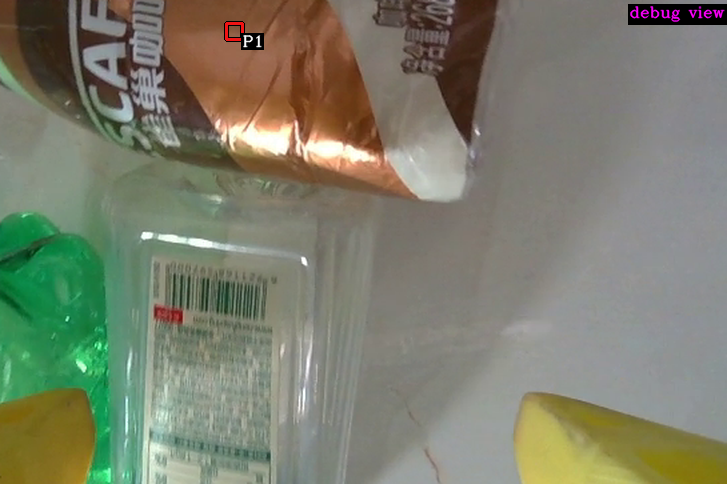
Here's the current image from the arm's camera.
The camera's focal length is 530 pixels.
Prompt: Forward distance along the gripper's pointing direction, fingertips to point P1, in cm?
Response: 2.1

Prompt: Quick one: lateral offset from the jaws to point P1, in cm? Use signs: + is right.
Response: -1.2

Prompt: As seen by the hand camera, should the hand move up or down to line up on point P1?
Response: up

